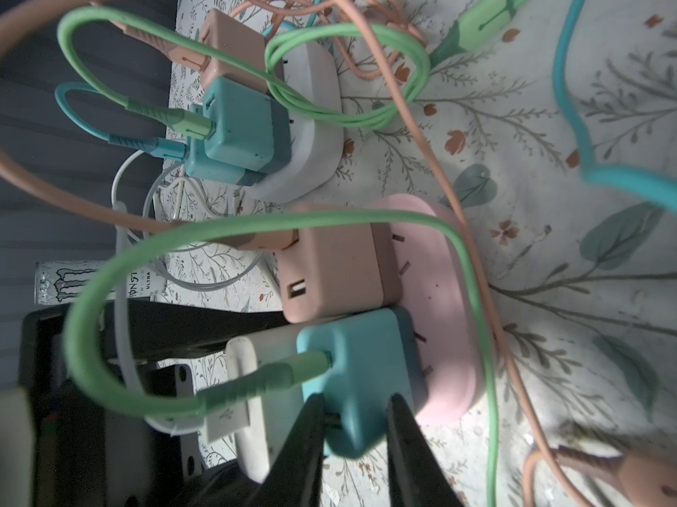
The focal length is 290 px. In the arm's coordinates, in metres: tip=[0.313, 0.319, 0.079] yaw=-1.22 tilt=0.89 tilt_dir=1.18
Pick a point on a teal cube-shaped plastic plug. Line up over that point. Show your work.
Teal cube-shaped plastic plug: pixel (361, 347)
Going straight down, the gripper lands at: (354, 409)
Error right in the image ≈ 0.000 m
Error up in the image ≈ 0.017 m
Image right, in the arm's axes = (cos(yaw), sin(yaw)) = (cos(-1.22), sin(-1.22)) = (0.344, -0.939)
Image up, in the arm's axes = (-sin(yaw), cos(yaw)) = (0.939, 0.344)
Move = error right × image right + error up × image up = 0.000 × (0.344, -0.939) + 0.017 × (0.939, 0.344) = (0.016, 0.006) m
Target = tip + move = (0.313, 0.319) + (0.016, 0.006) = (0.329, 0.325) m
Distance to move = √(0.016² + 0.006²) = 0.017 m
Lined up already (within 0.02 m)? 0.017 < 0.02, so yes
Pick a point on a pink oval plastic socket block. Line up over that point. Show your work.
Pink oval plastic socket block: pixel (444, 316)
Going straight down, the gripper lands at: (354, 409)
Error right in the image ≈ 0.015 m
Error up in the image ≈ 0.026 m
Image right, in the arm's axes = (cos(yaw), sin(yaw)) = (cos(-1.22), sin(-1.22)) = (0.344, -0.939)
Image up, in the arm's axes = (-sin(yaw), cos(yaw)) = (0.939, 0.344)
Move = error right × image right + error up × image up = 0.015 × (0.344, -0.939) + 0.026 × (0.939, 0.344) = (0.030, -0.005) m
Target = tip + move = (0.313, 0.319) + (0.030, -0.005) = (0.343, 0.314) m
Distance to move = √(0.030² + (-0.005)²) = 0.030 m
Lined up already (within 0.02 m)? 0.030 ≥ 0.02, so no
